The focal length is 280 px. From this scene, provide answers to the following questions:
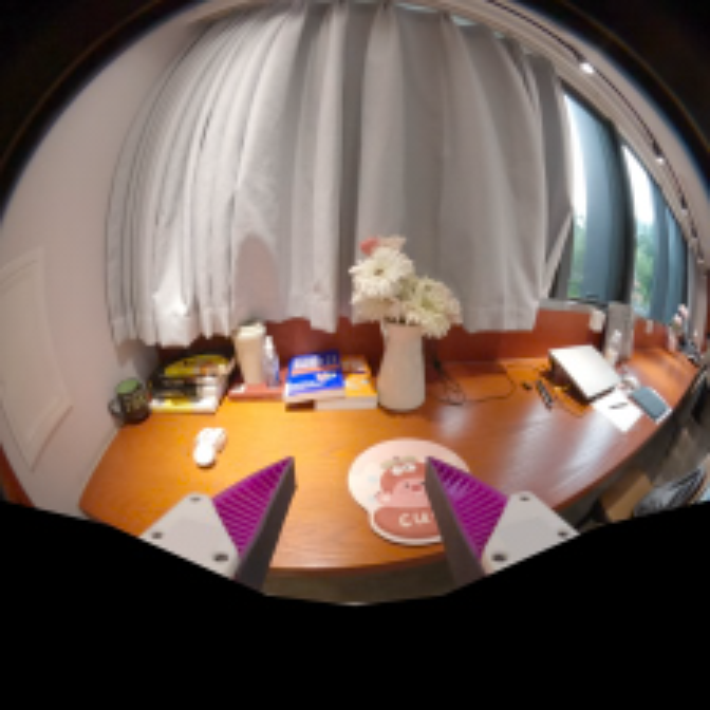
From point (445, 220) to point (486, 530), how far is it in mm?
759

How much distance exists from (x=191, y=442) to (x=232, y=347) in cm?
32.7

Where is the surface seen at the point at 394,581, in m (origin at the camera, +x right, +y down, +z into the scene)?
(0.166, 0.971, 0.867)

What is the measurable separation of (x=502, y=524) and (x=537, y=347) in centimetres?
106.6

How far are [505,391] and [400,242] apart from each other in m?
0.522

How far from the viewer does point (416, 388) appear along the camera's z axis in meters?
0.652

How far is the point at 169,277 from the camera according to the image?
0.500m

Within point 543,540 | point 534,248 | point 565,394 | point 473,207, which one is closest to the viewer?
point 543,540

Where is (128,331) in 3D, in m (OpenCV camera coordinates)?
(-0.621, -0.063, 0.560)

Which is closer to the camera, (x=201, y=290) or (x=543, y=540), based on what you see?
(x=543, y=540)

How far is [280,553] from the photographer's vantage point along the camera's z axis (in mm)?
320

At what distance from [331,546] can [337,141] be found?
77.2 cm

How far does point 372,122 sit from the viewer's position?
0.482 meters

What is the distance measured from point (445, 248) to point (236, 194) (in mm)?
550

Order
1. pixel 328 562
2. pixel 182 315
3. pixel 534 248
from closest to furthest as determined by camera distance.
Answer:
pixel 328 562, pixel 182 315, pixel 534 248

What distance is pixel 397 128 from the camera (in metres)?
0.492

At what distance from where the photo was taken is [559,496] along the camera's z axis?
0.369 m

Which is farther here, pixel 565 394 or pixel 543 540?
pixel 565 394

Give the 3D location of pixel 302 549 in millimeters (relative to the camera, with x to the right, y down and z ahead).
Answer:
(-78, 290, 329)

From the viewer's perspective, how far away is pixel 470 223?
1.954 ft

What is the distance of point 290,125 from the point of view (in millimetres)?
509

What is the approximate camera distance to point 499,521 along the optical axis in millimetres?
80

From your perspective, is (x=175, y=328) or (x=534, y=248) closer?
(x=175, y=328)
